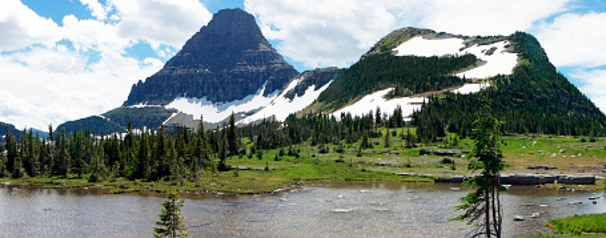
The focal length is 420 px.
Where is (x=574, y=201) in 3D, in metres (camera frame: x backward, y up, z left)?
(-60.98, -12.62, -41.45)

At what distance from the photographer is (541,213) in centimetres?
5211

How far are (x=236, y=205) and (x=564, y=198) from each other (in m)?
52.3

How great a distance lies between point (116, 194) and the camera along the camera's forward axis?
3094 inches

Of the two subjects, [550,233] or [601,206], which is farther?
[601,206]

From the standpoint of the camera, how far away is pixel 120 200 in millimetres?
70927

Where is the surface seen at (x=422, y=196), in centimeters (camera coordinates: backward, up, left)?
(-7153, -1344, -2097)

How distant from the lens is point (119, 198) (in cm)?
7270

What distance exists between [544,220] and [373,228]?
20.5 m

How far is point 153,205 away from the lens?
64.9 m

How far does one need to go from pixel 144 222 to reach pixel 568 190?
239 ft

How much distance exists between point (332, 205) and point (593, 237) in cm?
3630

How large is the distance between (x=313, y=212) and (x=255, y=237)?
15412mm

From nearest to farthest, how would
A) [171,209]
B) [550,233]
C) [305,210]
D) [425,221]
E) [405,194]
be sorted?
1. [171,209]
2. [550,233]
3. [425,221]
4. [305,210]
5. [405,194]

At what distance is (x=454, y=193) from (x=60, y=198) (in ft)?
222

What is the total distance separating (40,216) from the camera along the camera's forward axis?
55448 millimetres

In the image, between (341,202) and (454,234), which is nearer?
(454,234)

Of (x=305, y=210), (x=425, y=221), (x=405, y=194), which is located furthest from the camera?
(x=405, y=194)

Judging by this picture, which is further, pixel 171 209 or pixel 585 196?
pixel 585 196

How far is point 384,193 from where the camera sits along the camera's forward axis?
76747 millimetres

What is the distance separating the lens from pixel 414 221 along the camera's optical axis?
49.0 meters

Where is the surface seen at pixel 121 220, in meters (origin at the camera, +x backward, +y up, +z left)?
(-52.78, -12.25, 21.70)

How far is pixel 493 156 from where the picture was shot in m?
26.0
